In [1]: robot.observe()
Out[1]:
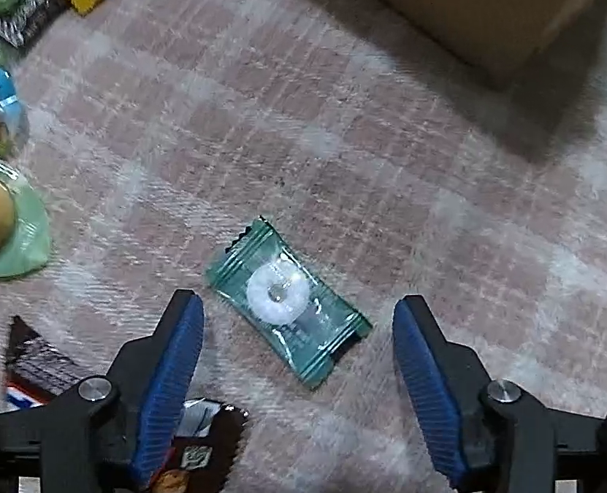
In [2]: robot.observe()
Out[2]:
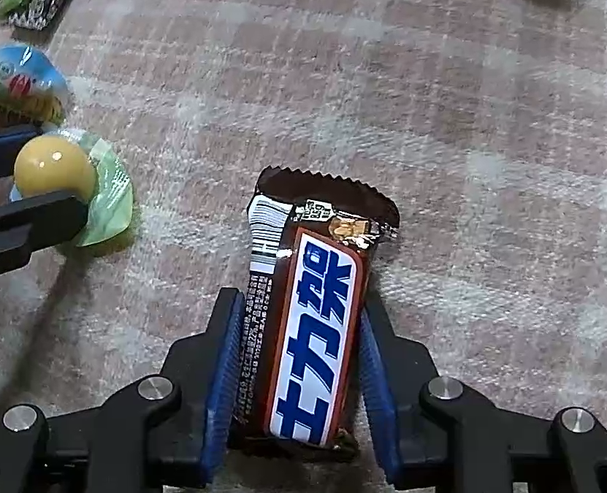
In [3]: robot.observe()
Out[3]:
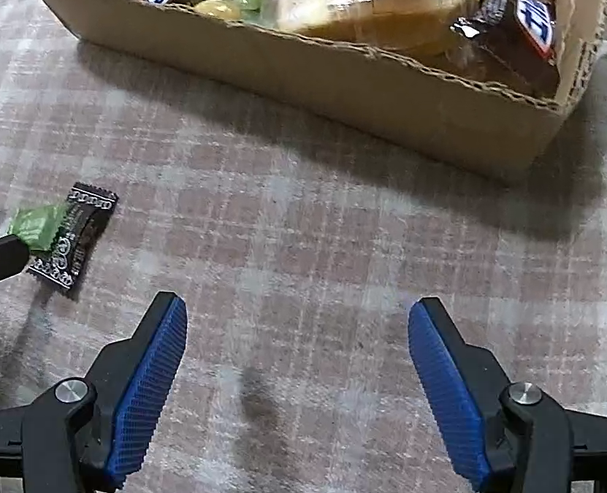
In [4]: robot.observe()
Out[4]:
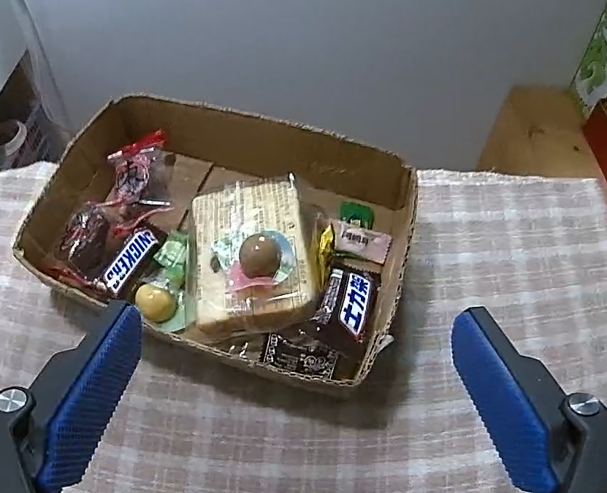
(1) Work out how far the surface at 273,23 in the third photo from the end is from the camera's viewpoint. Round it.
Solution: The surface at 273,23 in the third photo from the end sits about 0.14 meters away.
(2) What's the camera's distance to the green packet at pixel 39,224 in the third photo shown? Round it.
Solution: Approximately 0.18 meters.
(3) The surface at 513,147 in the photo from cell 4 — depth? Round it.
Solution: About 0.78 meters from the camera.
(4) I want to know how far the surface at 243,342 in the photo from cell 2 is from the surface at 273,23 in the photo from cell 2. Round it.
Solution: Somewhere around 0.10 meters.
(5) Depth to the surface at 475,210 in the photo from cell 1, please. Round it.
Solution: Somewhere near 0.14 meters.
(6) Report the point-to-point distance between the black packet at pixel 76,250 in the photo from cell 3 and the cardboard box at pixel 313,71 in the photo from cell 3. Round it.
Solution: approx 0.13 meters
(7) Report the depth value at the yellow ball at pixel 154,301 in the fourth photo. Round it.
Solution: I'd estimate 0.30 meters.
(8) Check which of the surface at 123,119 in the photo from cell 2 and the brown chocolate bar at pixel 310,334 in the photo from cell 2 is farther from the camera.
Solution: the surface at 123,119 in the photo from cell 2
